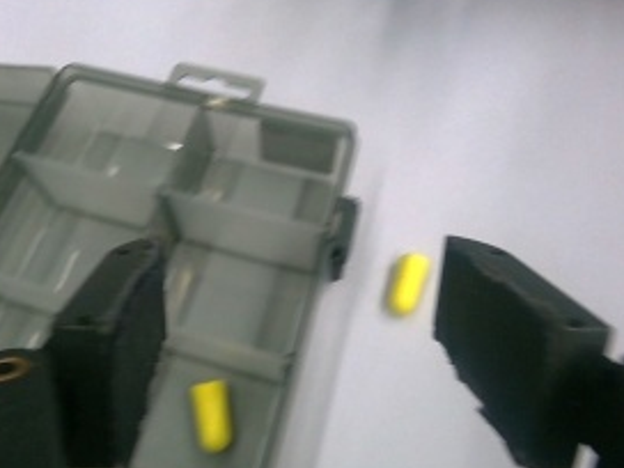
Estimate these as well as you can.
Depth reading at the surface at (88, 191) in meters? Answer in JSON.

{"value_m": 0.199}

please estimate depth for the surface at (35, 203)
Use meters. Answer in JSON.

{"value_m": 0.213}

Determine whether the surface at (425, 439) is positioned farther from the camera than the surface at (524, 120). Answer in JSON.

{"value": false}

Find the real distance, not the image one, between the surface at (35, 203) and the surface at (425, 439). Use meters. Answer in JSON.

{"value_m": 0.193}

Depth of the surface at (287, 322) from the viewer in meters? Answer in JSON.

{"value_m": 0.208}

